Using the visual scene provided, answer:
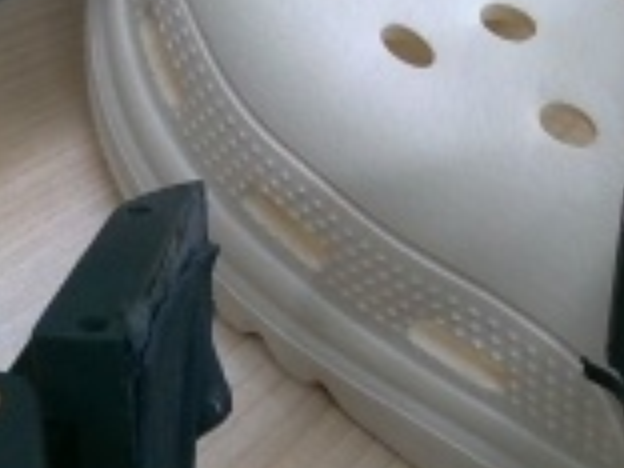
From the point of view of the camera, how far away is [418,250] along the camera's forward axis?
0.134 m

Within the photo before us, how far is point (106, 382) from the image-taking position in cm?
7.1

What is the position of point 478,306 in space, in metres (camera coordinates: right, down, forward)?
(0.026, 0.011, 0.133)

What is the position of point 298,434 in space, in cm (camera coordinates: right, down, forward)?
(-0.3, 4.0, 17.2)

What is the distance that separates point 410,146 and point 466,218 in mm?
14

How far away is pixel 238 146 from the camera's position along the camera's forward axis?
0.145 m

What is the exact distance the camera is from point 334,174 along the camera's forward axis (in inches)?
5.37

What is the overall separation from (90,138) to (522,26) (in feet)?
0.312

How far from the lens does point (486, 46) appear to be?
0.133 m

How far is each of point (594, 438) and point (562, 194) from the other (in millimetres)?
39

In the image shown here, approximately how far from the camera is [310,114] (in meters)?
0.136

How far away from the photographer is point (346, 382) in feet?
0.518

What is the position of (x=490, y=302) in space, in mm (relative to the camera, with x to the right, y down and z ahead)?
(27, 10, 132)

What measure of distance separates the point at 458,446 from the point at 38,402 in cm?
9.7

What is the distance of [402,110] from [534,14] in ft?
0.084

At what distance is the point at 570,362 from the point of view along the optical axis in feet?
0.423

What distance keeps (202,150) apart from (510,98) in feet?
0.175

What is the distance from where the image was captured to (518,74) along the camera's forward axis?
13.0 cm

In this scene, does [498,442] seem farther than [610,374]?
Yes
